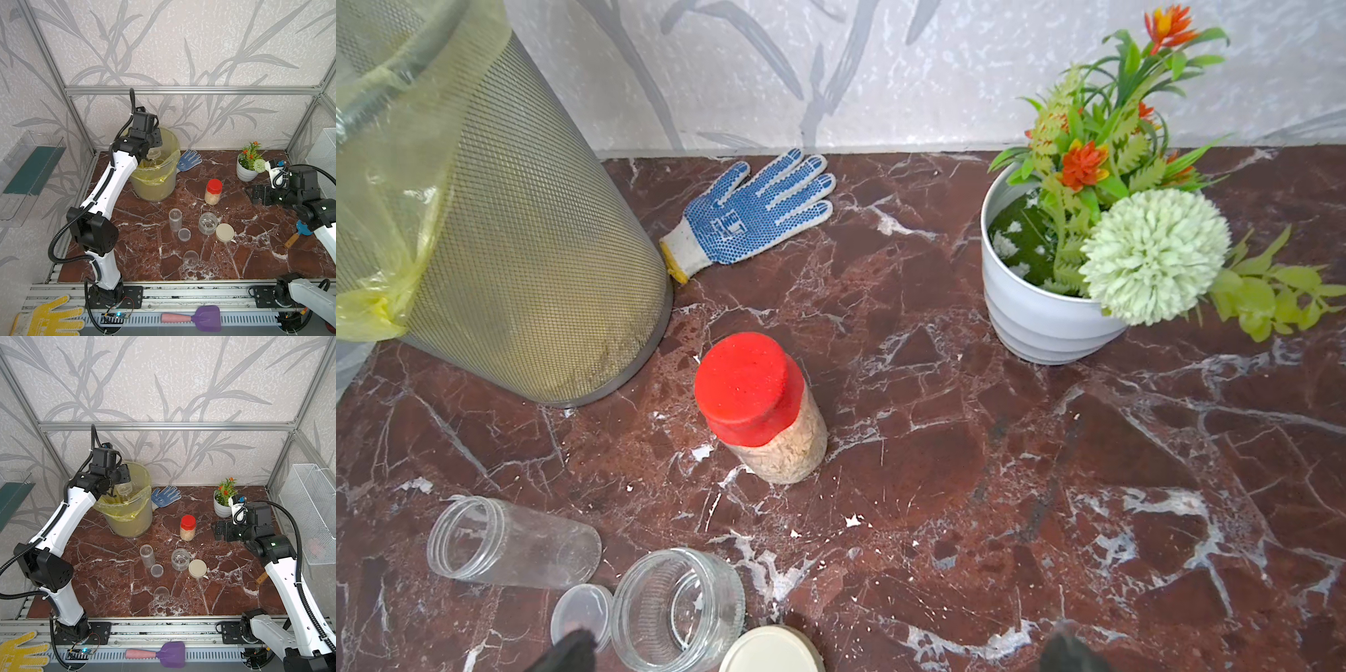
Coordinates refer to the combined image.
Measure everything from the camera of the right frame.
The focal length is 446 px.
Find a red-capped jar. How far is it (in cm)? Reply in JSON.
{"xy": [762, 409], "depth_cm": 27.9}
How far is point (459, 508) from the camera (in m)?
0.325
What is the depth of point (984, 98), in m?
0.476
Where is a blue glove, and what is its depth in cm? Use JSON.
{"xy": [753, 214], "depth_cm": 52.7}
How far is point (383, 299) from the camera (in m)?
0.290
